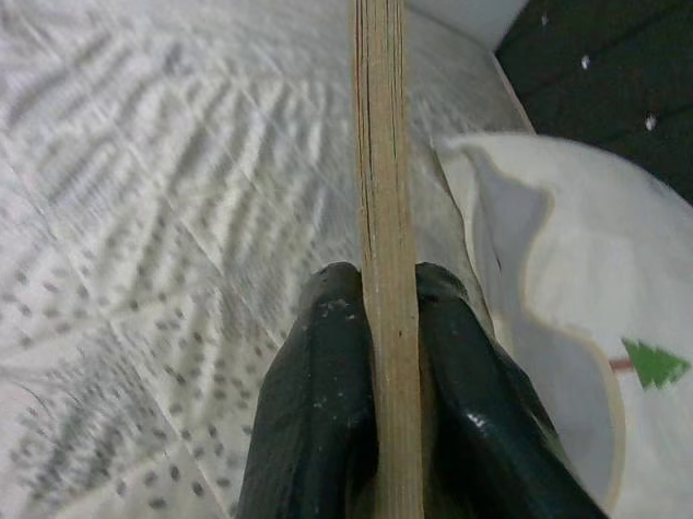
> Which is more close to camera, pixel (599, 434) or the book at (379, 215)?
book at (379, 215)
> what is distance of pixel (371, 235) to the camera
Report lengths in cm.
7.0
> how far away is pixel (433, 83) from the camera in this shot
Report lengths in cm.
91.6
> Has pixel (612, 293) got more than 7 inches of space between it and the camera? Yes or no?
Yes.
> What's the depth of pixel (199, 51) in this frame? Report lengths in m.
0.602
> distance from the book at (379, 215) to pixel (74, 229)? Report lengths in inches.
14.1
